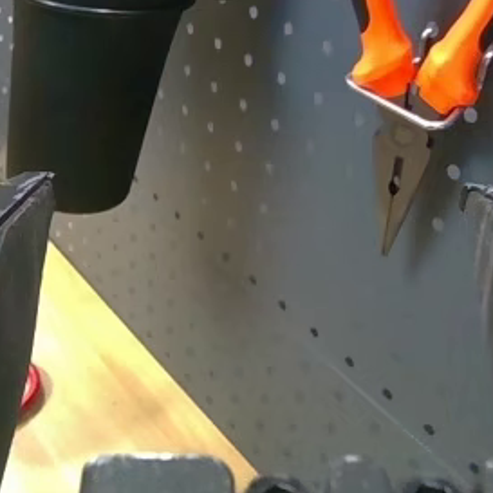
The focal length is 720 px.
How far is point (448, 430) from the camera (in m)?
0.30
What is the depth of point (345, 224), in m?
0.33
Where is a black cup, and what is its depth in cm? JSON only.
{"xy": [94, 24], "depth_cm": 28.9}
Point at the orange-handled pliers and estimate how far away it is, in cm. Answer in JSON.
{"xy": [439, 78], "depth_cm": 23.9}
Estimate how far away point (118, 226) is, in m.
0.52
